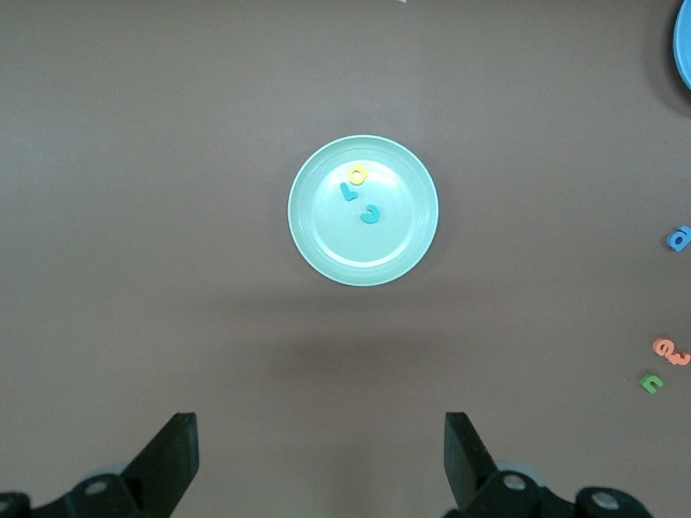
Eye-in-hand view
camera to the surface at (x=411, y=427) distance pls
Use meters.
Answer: It's 0.619 meters away.
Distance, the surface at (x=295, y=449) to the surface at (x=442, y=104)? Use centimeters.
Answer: Roughly 53.5 centimeters.
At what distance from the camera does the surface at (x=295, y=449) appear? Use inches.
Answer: The surface at (x=295, y=449) sits about 24.6 inches away.
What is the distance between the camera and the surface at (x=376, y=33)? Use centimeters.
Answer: I'd estimate 53.9 centimeters.
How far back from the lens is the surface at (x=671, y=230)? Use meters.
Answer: 0.576 meters, roughly.
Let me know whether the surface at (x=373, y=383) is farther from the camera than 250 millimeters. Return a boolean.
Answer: True
